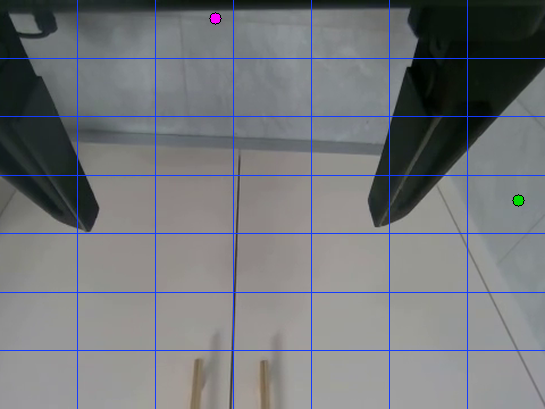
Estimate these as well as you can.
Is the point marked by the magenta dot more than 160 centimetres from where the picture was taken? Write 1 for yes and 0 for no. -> 0
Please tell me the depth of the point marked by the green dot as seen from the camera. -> ~58.1 centimetres
